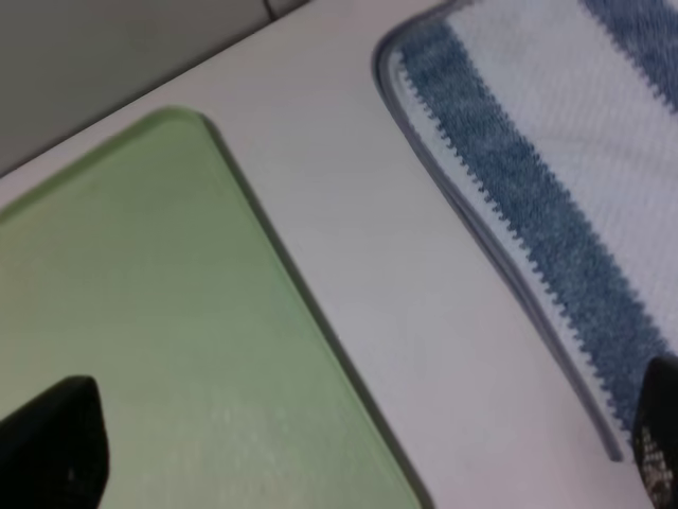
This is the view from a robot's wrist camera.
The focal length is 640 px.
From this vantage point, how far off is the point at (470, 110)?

~0.455 meters

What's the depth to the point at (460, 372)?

~0.411 meters

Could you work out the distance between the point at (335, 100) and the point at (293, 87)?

~0.036 meters

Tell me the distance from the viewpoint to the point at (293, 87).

~0.500 meters

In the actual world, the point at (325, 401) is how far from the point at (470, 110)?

~0.225 meters

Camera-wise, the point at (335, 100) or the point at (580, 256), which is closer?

The point at (580, 256)

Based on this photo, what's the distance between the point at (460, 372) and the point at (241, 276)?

~0.167 meters

